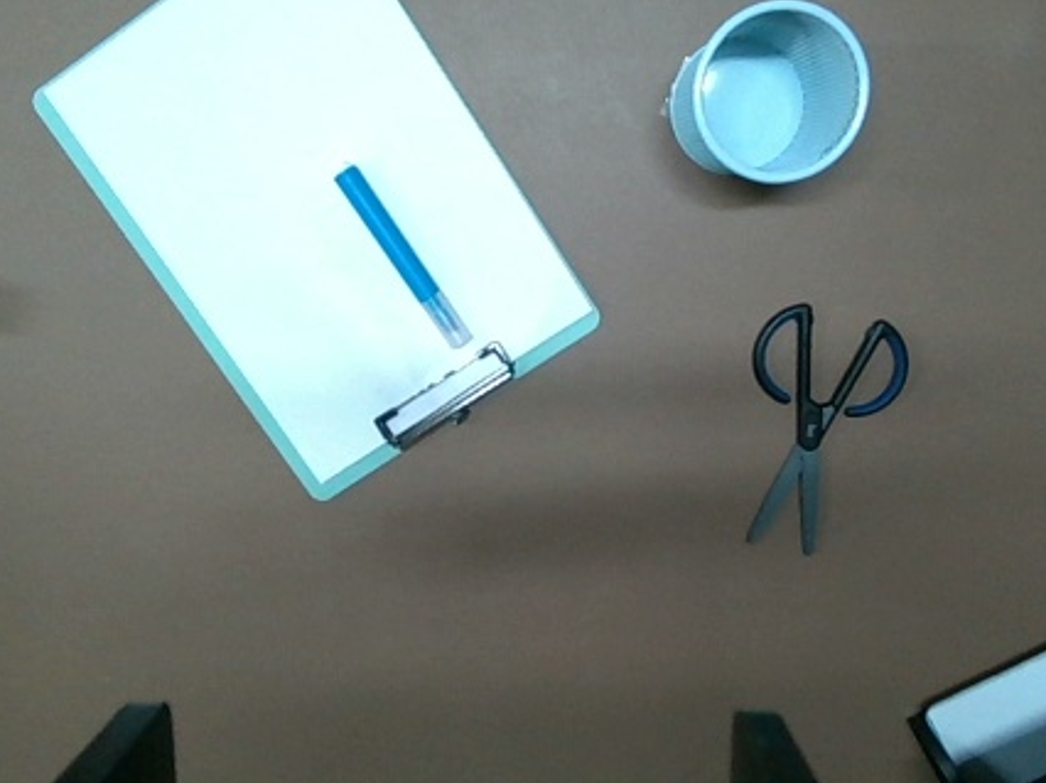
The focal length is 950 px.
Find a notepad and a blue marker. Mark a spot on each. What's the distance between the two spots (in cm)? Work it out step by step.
Notepad: at (281, 72), depth ~ 57.4 cm
Blue marker: at (352, 177), depth ~ 57.1 cm
Offset across the image ~ 7.8 cm
Depth offset = 57.4 - 57.1 = 0.3 cm
Straight-line distance = sqrt(offset across the image**2 + depth offset**2) = sqrt(7.8**2 + 0.3**2) = 7.8 cm
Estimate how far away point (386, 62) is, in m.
0.57
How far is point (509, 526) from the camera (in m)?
0.63
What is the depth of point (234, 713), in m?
0.65
